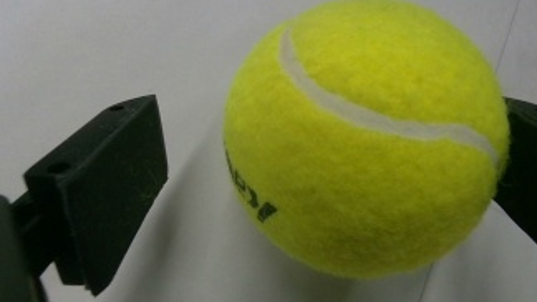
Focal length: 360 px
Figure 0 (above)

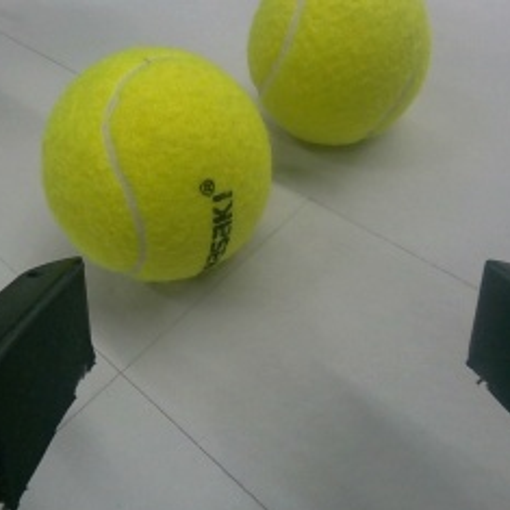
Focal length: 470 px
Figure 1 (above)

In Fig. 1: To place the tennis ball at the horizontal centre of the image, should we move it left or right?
Right.
